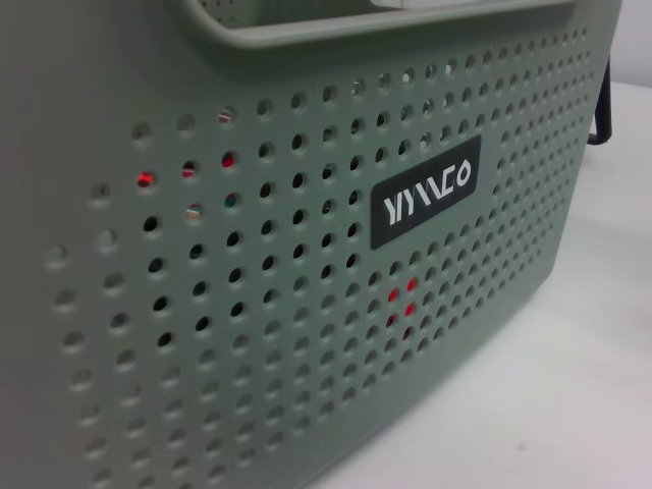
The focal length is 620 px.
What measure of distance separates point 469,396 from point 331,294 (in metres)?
0.116

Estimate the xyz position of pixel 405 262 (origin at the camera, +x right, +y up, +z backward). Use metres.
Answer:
(0.028, -0.005, -0.204)

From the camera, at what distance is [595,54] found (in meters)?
0.271

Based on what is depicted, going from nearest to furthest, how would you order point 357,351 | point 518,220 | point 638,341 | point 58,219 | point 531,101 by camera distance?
point 58,219, point 357,351, point 531,101, point 518,220, point 638,341

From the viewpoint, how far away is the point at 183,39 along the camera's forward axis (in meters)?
0.119

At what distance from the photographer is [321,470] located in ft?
0.706

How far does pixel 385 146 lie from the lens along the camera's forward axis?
17.6cm

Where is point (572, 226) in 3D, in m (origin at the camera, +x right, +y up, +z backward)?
(0.168, 0.015, -0.416)

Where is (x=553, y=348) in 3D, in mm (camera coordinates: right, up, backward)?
(112, -48, -299)

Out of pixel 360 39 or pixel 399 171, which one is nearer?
pixel 360 39

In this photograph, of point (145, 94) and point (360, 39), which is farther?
point (360, 39)

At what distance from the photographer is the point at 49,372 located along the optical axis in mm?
130

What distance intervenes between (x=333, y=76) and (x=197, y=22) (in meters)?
0.044

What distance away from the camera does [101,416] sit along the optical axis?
144mm

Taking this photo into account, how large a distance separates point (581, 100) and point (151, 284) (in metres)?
0.219

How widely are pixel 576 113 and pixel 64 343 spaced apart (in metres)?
0.237

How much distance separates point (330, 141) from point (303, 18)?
0.299 meters

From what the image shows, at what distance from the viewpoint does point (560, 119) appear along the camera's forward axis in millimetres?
264

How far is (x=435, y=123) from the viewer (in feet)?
0.621

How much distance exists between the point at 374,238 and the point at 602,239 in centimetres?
26.9

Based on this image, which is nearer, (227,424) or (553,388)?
(227,424)

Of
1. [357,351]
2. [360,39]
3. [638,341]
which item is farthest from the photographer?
[638,341]

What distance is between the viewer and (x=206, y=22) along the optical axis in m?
0.117
